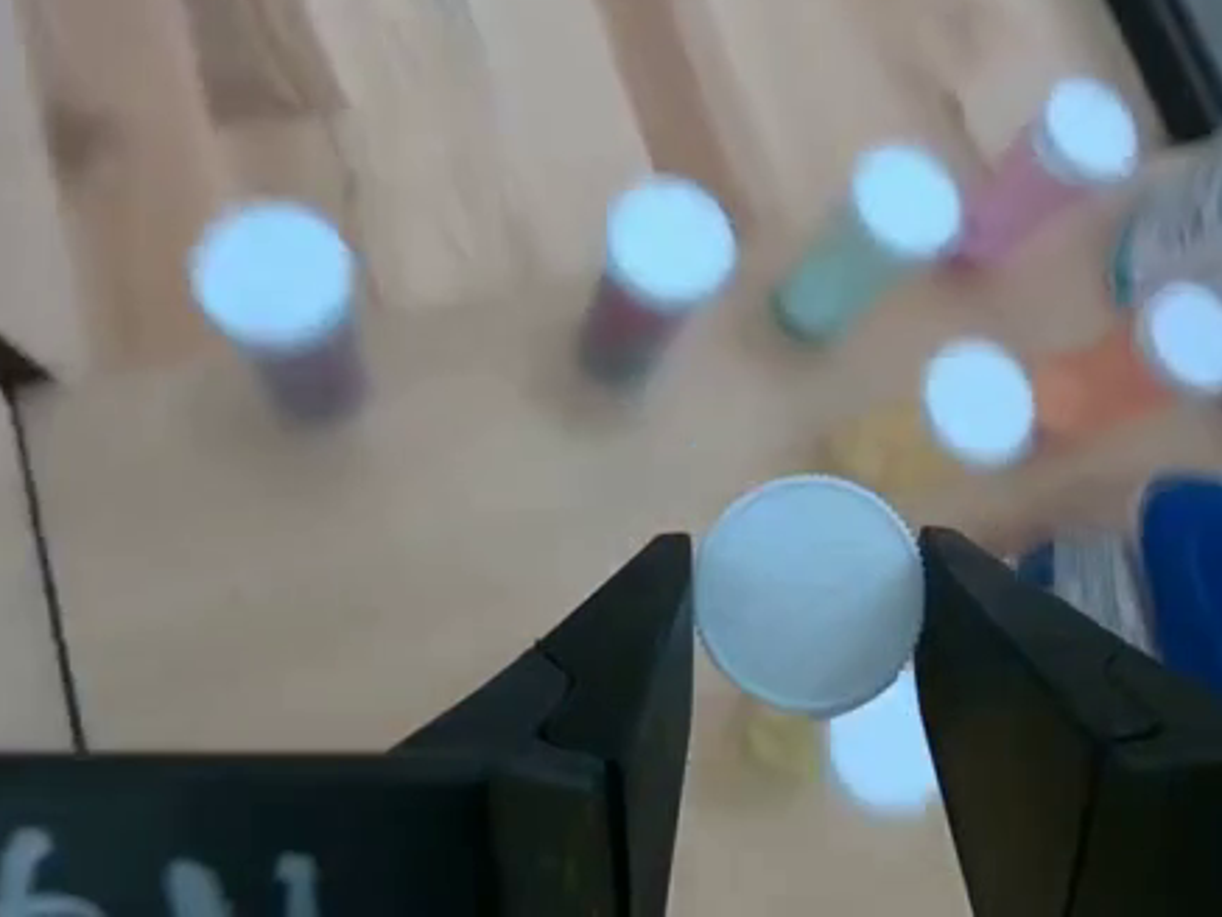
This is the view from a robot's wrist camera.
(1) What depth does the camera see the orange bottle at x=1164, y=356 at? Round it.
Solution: Approximately 8 inches
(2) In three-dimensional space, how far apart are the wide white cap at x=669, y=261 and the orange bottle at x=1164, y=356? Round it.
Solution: Approximately 5 inches
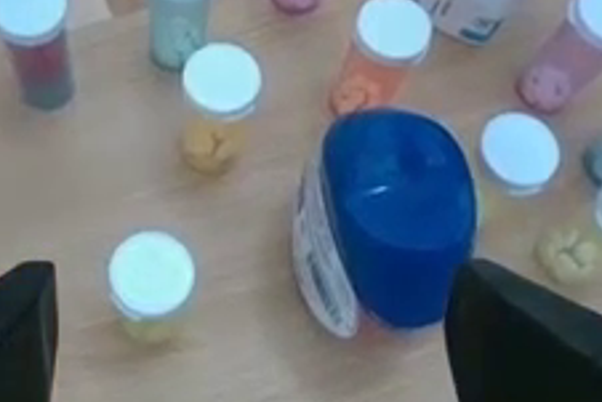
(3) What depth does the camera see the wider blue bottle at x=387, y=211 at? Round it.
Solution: Approximately 10 inches
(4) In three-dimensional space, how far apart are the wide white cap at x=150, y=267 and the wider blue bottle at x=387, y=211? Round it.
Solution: Approximately 3 inches
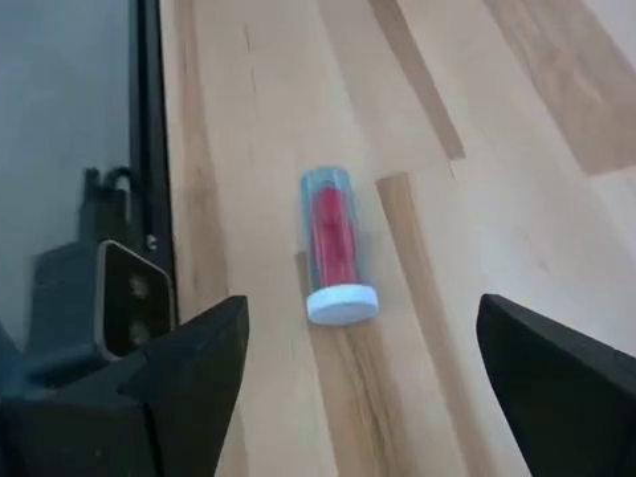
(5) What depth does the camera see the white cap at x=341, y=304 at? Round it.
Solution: Approximately 6 inches
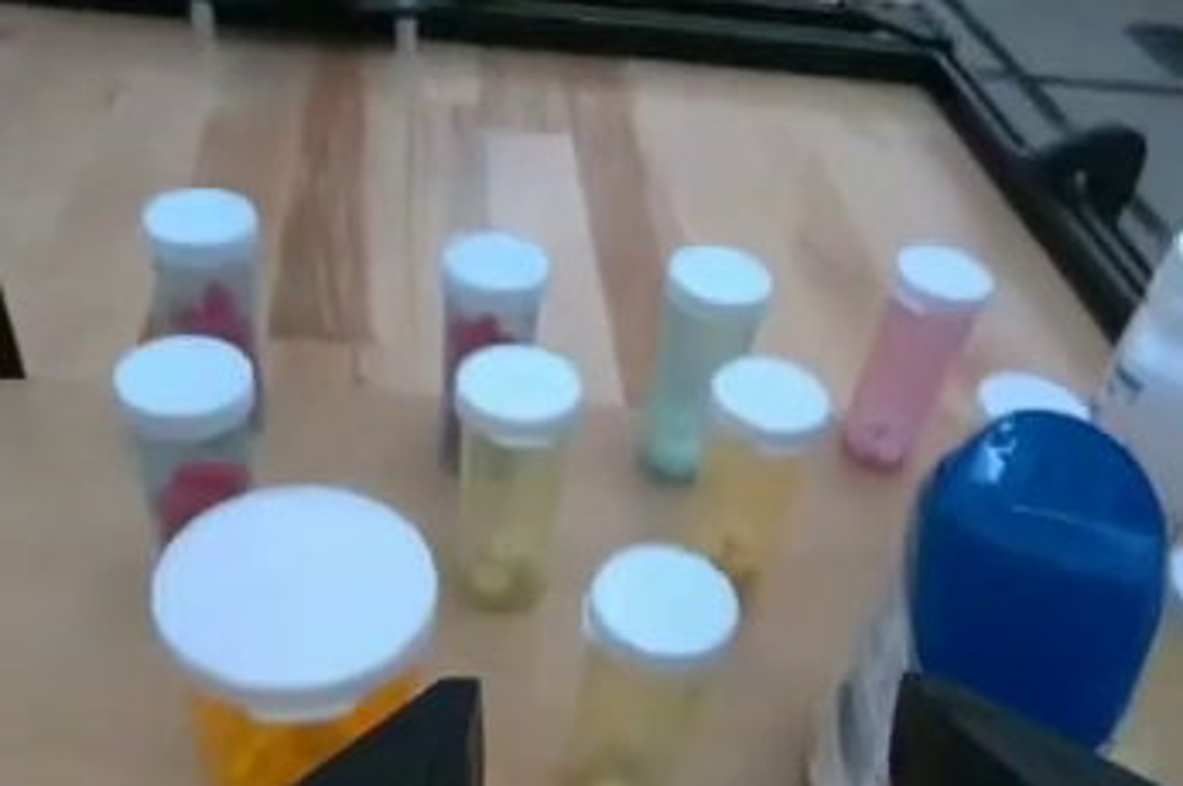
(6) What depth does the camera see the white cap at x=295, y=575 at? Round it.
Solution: Approximately 7 inches
